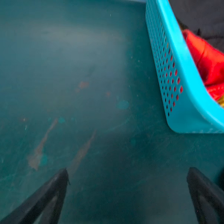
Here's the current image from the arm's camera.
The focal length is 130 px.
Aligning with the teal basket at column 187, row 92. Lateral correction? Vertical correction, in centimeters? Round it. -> right 5 centimetres, up 6 centimetres
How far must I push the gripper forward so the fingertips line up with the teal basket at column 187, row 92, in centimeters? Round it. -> 2 centimetres
